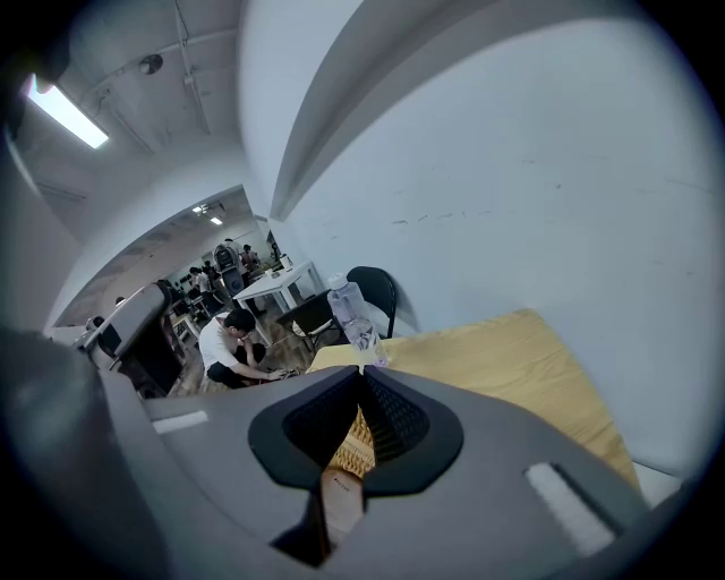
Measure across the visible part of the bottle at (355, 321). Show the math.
True size ≈ 5.8 cm
Edge pixels: (342, 328), (369, 315)
Size in pixels = √((369 − 342)² + (328 − 315)²) = 30 px
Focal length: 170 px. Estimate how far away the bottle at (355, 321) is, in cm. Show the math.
Distance = focal length × true size ÷ size in pixels = 170 × 5.8 ÷ 30 = 32.9 cm
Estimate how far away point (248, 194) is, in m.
1.94
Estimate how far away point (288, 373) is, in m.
1.35
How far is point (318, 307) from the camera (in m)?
1.12
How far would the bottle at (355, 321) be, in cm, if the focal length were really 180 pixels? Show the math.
Distance = focal length × true size ÷ size in pixels = 180 × 5.8 ÷ 30 = 34.8 cm
